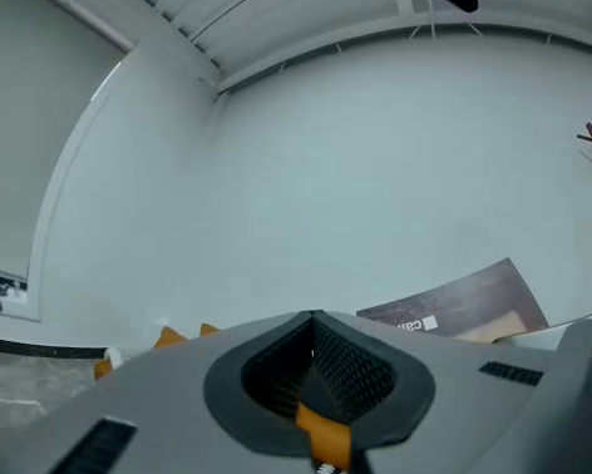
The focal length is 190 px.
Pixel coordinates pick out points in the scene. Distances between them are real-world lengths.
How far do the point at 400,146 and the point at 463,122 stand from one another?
0.390 m

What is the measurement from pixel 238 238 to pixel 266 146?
70.1 cm

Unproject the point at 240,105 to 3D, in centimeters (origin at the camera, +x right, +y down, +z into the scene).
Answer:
(-59.3, -132.3, 165.0)

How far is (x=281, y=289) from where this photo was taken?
0.973 m

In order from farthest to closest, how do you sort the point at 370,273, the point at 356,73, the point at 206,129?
the point at 206,129, the point at 356,73, the point at 370,273

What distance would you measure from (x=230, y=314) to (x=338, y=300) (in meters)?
0.679

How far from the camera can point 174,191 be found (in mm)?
1639

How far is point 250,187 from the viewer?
1266 millimetres

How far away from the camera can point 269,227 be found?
1105mm

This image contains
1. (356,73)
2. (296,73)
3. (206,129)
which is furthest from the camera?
(206,129)

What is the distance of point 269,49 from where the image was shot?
1379 millimetres

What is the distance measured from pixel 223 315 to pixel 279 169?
98.6cm

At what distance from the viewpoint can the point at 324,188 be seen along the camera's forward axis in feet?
3.236

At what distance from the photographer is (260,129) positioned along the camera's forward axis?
4.544ft

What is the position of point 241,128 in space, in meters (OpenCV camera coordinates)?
(-0.503, -0.961, 1.517)

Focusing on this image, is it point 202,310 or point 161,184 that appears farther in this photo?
point 161,184

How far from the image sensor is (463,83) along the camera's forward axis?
682 millimetres

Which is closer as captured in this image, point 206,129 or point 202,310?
point 202,310

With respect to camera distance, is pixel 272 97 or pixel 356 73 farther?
pixel 272 97

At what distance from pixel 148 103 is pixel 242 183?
126.7 cm

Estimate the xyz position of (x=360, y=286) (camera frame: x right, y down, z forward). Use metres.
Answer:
(0.274, 0.217, 0.780)

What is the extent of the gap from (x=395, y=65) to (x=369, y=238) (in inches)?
50.33

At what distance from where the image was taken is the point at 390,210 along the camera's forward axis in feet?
2.584
